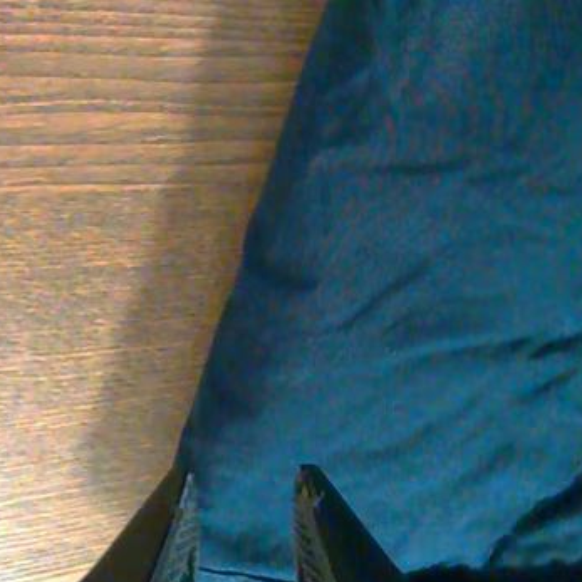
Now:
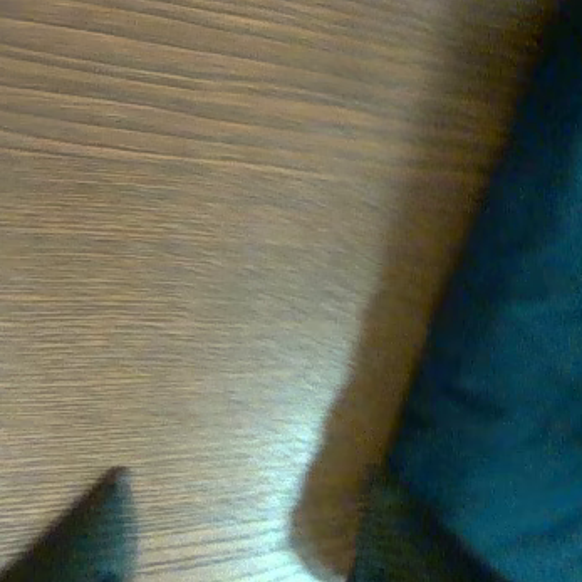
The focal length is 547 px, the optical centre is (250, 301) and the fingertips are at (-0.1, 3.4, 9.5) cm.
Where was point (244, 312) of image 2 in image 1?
[82, 340]
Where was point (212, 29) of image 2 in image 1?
out of view
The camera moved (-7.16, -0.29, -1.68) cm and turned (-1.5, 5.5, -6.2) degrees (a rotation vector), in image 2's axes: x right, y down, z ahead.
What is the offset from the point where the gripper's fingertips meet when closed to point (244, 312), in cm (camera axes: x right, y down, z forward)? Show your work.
Match in image 1: (82, 340)
Lens distortion: small
With the camera's turn undone = (82, 340) rotated by (1.5, -5.5, 6.2) degrees = (20, 305)
Parallax in x = 20 - 244 = -224 px
Pixels from centre = 20 - 250 = -230 px
Depth = (focal length * move right - pixels from centre * move ahead) / parallax = (547 * (-7.16) - (-230) * (-1.68)) / (-224) = (-3916.52 - 386.4) / (-224) = -4302.92 / (-224) = 19.2 cm
Right of the camera = (x - centre x) * depth / focal length = (244 - 250) * 19.2 / 547 = -0.2 cm
Down from the camera = (y - centre y) * depth / focal length = (312 - 301) * 19.2 / 547 = 0.4 cm
Offset = (right, down, depth) - fingertips = (-0.2, 0.4, 19.2) - (-0.1, 3.4, 9.5) = (-0.1, -3.0, 9.7) cm
Between the fingers? no
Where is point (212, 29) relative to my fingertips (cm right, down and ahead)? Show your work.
Match in image 1: out of view, so can't triangulate
Estimated depth ≈ 16.5 cm
Right of the camera = (x - centre x) * depth / focal length = (212 - 250) * 16.5 / 547 = -1.1 cm
Down from the camera = (y - centre y) * depth / focal length = (29 - 301) * 16.5 / 547 = -8.2 cm
Offset = (right, down, depth) - fingertips = (-1.1, -8.2, 16.5) - (-0.1, 3.4, 9.5) = (-1.0, -11.6, 7.0) cm
Between the fingers? no
